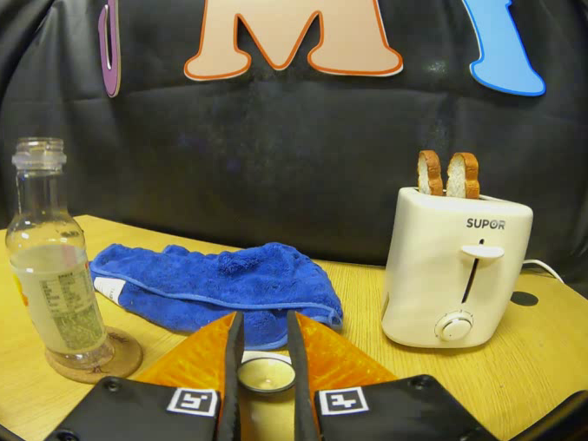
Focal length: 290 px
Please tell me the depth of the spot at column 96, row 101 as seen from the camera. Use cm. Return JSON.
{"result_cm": 48.5}
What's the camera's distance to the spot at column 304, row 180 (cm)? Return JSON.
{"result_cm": 45.4}
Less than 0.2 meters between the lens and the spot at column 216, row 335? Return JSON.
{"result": true}
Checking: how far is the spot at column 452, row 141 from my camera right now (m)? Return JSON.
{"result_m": 0.371}
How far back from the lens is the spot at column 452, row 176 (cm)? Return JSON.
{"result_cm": 32.5}
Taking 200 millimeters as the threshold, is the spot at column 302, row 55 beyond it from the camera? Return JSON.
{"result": true}
